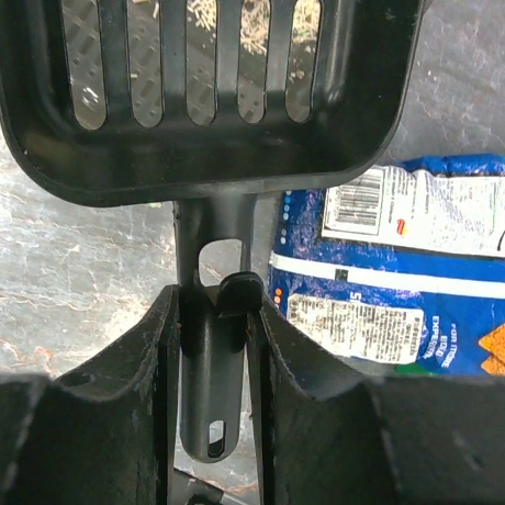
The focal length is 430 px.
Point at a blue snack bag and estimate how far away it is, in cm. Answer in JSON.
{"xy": [430, 262], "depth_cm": 31.2}
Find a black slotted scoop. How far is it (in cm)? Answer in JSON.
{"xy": [142, 92], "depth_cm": 11.7}
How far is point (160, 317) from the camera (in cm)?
11.3
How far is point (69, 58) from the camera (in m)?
0.11
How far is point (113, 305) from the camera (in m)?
0.34
